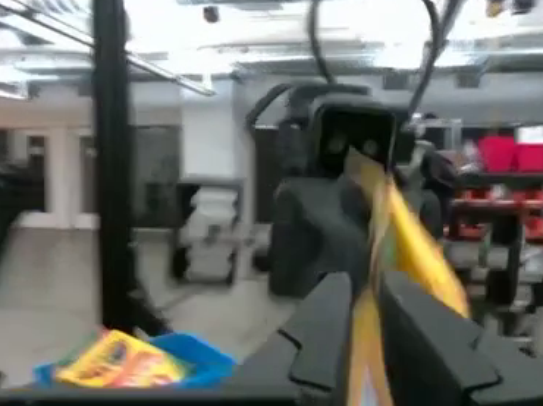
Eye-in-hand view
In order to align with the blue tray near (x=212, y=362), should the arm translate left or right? left
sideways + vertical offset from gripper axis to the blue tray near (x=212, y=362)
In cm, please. 12 cm left / 25 cm down
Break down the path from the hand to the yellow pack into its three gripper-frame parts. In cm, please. 19 cm left / 23 cm down / 26 cm forward
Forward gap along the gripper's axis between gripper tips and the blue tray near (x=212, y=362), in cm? 29 cm
